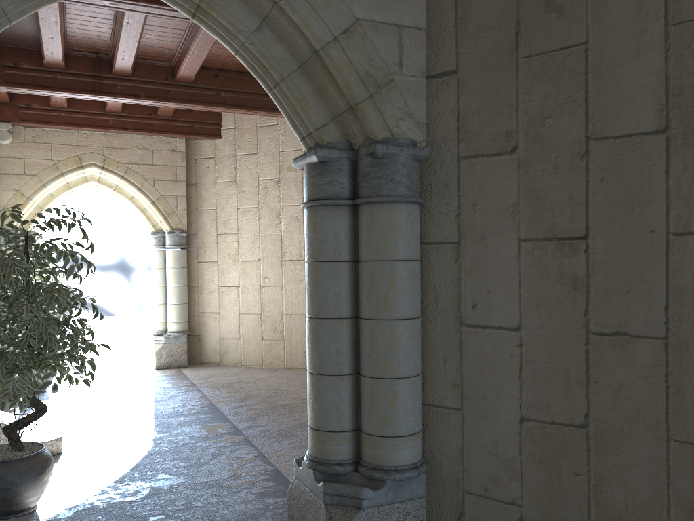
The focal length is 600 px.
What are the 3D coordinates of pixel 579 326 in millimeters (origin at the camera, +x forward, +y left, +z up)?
(2150, -831, -136)

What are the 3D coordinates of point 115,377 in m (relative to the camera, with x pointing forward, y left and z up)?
(7.08, 2.73, -1.05)

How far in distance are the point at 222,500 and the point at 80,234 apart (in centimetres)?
681

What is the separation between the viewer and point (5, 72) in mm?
5444

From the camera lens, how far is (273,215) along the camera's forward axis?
751 centimetres

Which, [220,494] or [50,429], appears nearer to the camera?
[220,494]

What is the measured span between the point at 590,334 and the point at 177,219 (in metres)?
6.40

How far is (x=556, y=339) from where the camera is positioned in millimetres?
2201

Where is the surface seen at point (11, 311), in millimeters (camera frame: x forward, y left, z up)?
(3262, 1825, -126)

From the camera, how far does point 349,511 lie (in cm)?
233

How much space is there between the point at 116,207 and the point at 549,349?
27.0ft

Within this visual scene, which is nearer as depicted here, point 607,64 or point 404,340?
point 607,64

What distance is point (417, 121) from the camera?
2.40 meters

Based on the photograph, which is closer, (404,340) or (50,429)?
(404,340)

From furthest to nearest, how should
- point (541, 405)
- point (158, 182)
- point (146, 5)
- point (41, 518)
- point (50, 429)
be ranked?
point (158, 182) → point (50, 429) → point (146, 5) → point (41, 518) → point (541, 405)

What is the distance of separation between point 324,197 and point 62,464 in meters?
2.77

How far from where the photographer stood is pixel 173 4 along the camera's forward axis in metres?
2.23

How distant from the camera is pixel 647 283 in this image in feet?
6.59

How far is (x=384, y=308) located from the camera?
236 cm

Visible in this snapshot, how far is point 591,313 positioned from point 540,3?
3.75 feet

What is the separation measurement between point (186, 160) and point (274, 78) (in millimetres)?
5945

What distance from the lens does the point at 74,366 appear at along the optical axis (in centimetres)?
337

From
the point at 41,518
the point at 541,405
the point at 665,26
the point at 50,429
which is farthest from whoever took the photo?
the point at 50,429
